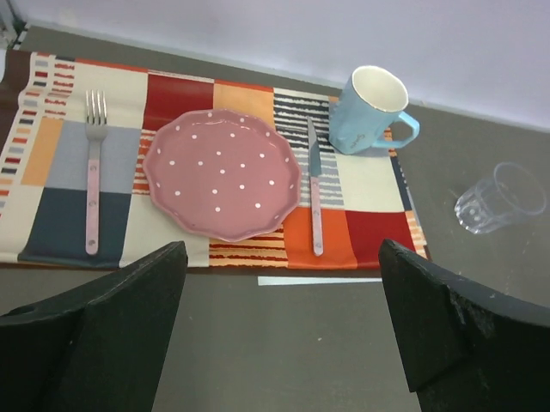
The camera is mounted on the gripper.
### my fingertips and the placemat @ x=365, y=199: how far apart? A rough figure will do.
About 356 millimetres.

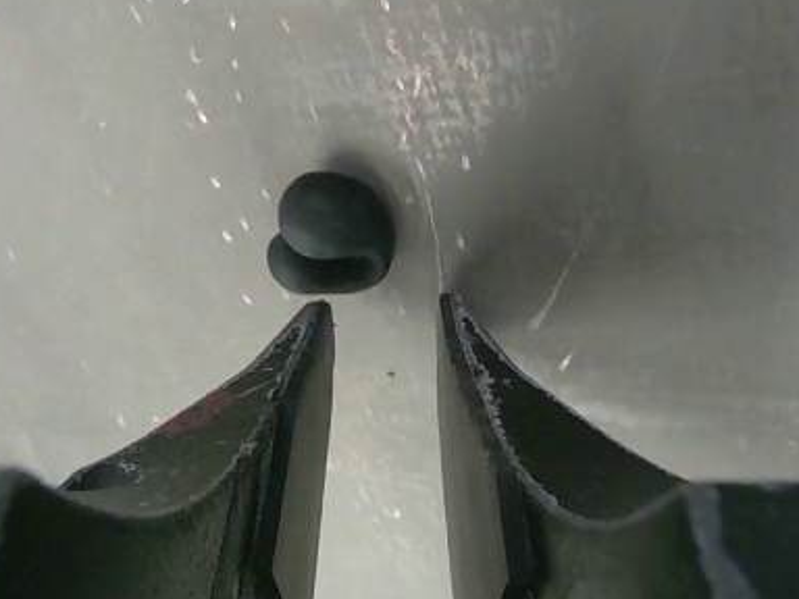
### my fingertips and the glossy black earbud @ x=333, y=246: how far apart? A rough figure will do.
About 18 millimetres.

